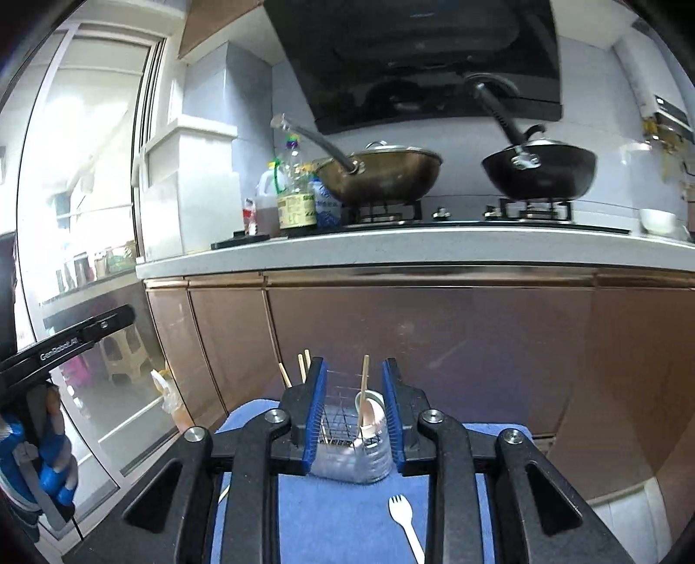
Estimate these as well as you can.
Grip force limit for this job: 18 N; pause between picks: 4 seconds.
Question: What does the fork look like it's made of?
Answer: White plastic

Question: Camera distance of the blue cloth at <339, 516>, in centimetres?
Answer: Roughly 27 cm.

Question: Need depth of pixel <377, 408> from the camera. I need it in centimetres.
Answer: Roughly 31 cm.

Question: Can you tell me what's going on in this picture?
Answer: A gripper's black jaws reach toward a utensil holder on a blue cloth in a kitchen, with another gripper held by a gloved hand at the left.

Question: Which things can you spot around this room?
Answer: I can see two pans on a stove, bottles, cabinets, a range hood, a blue cloth, a fork and a holder with utensils.

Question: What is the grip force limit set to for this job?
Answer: The grip force limit is set to 18 N.

